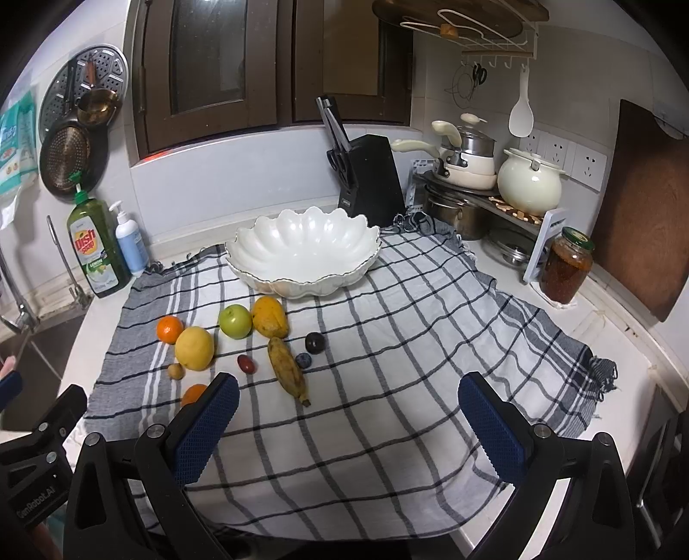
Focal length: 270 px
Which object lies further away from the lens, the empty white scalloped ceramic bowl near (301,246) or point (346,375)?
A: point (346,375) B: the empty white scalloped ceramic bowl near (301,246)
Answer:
B: the empty white scalloped ceramic bowl near (301,246)
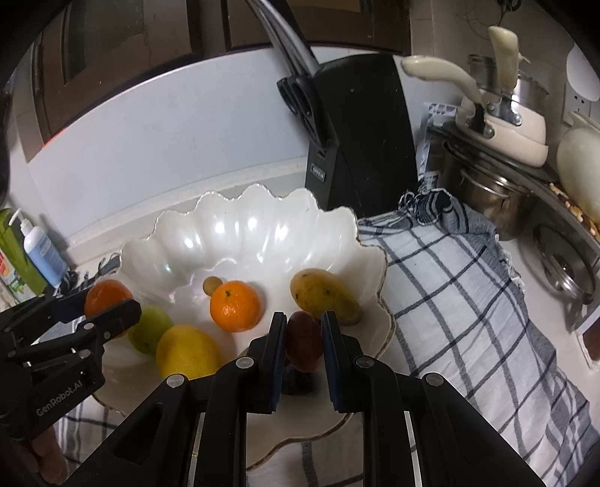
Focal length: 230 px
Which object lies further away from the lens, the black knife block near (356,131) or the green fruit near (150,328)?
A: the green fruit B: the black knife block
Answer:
B: the black knife block
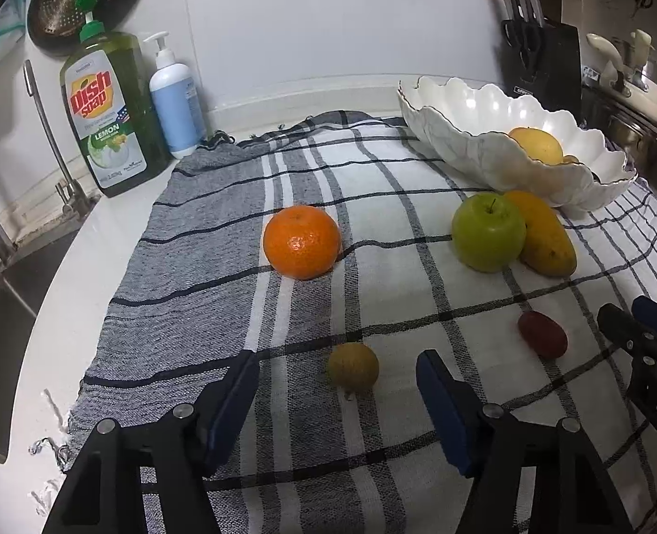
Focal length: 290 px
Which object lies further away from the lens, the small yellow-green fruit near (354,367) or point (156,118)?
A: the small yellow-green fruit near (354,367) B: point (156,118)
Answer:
B: point (156,118)
